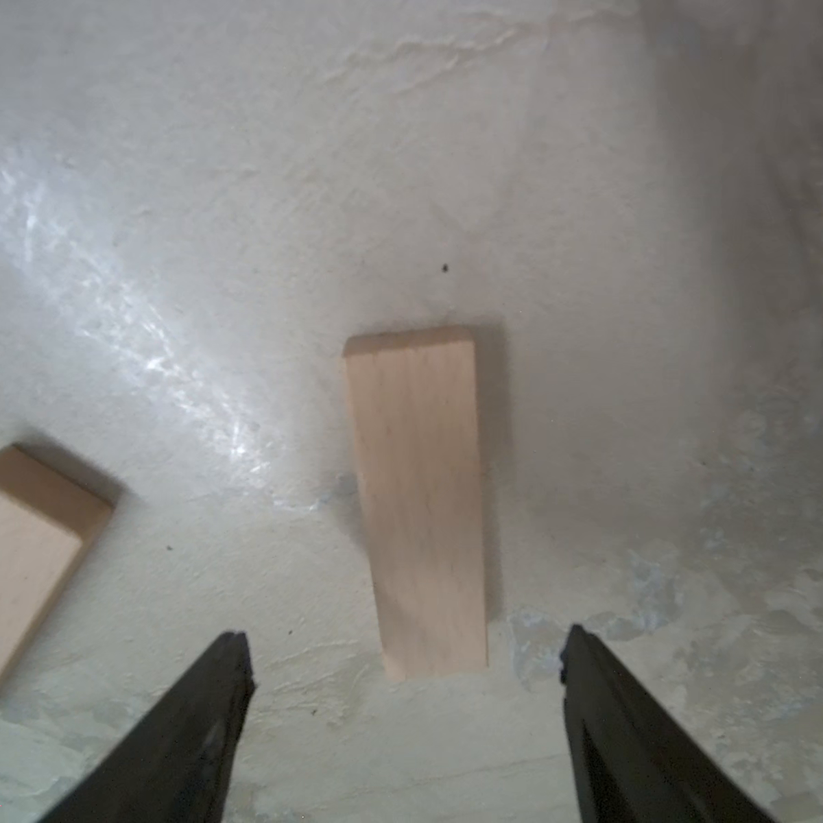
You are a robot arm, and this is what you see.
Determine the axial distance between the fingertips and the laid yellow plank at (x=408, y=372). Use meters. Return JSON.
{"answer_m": 0.032}

